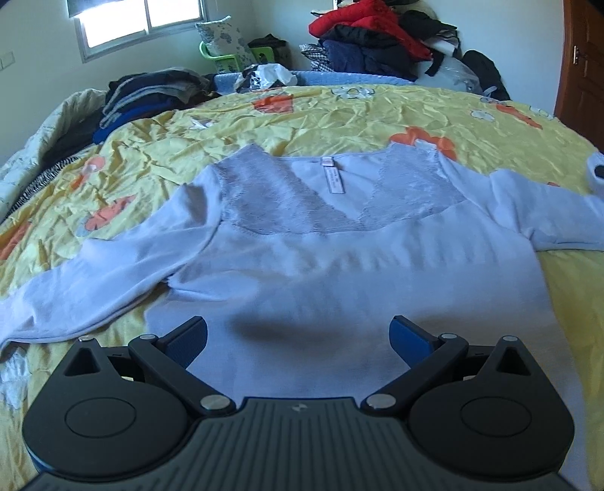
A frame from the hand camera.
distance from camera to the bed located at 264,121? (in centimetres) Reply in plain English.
Depth: 42.1 cm.
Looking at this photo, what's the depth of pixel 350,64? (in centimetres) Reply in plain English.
It's about 118.9 cm away.
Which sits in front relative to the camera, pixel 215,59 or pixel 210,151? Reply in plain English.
Pretty sure it's pixel 210,151.
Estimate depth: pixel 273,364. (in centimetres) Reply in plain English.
Somewhere near 15.3 cm.
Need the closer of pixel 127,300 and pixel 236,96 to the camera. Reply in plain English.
I'd say pixel 127,300.
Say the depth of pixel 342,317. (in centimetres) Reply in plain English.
Depth: 17.1 cm.
